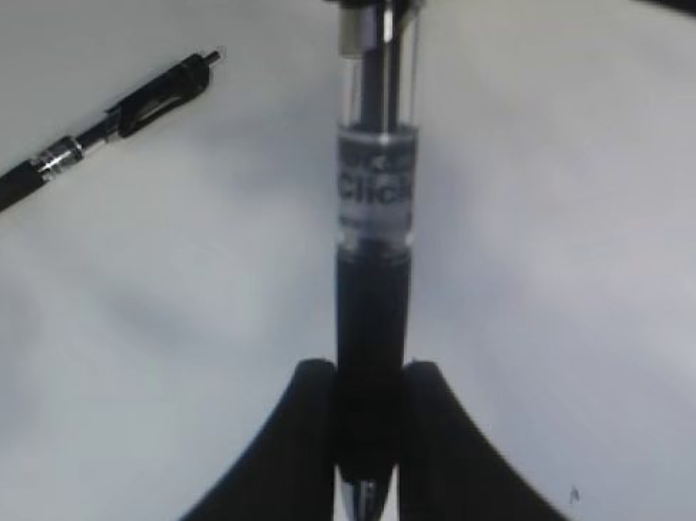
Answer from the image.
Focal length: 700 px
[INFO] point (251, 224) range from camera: 31.0 centimeters
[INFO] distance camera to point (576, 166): 37.2 centimeters
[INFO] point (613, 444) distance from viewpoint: 34.3 centimeters
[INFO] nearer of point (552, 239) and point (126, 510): Point (126, 510)
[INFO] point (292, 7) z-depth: 34.0 centimeters
